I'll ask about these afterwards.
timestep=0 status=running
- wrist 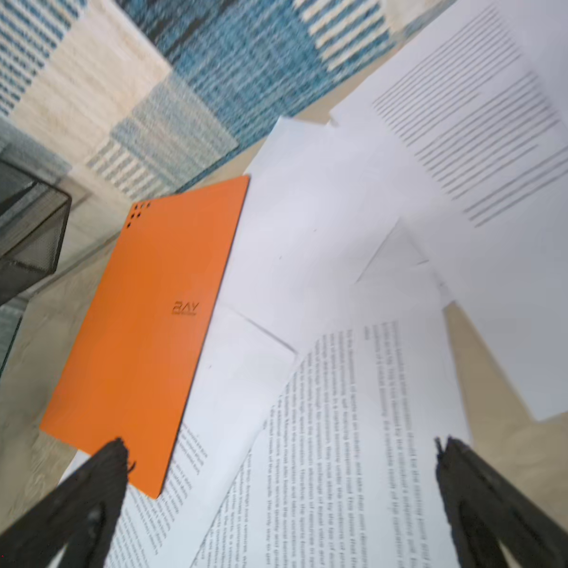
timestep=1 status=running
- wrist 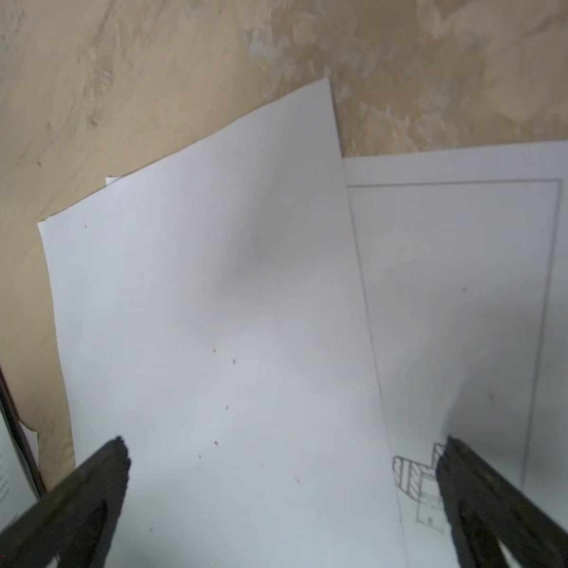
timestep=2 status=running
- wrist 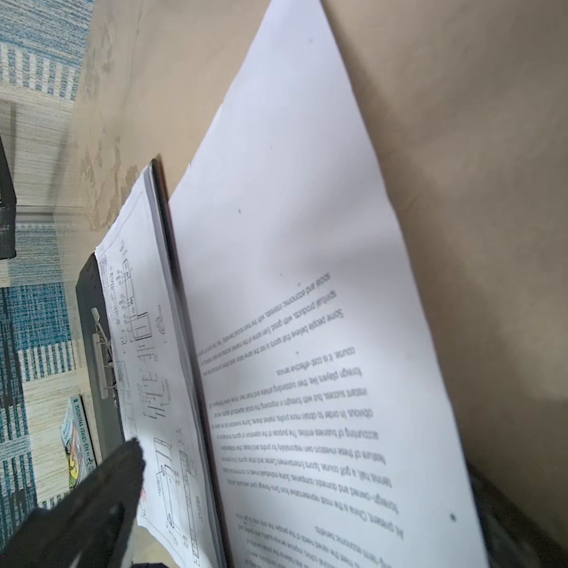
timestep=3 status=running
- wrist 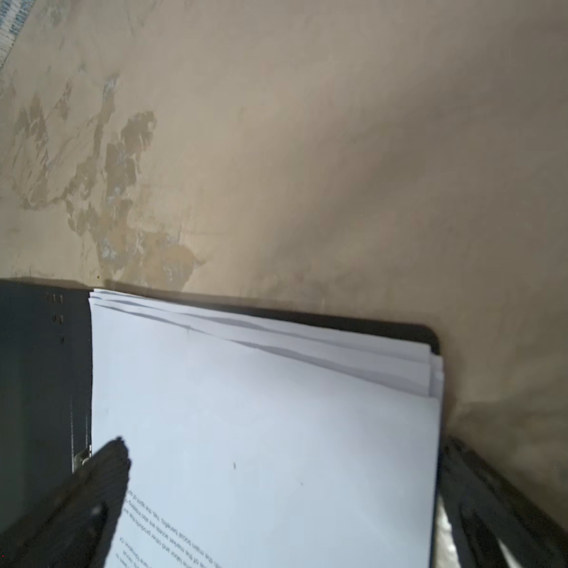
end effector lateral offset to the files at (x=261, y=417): left 0.3 inches
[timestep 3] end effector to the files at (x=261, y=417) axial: 1.4 inches
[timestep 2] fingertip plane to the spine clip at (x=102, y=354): 10.5 inches
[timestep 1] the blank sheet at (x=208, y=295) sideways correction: left 1.3 inches
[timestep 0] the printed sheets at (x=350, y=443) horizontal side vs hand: right
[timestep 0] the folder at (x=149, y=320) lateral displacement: left 5.9 inches
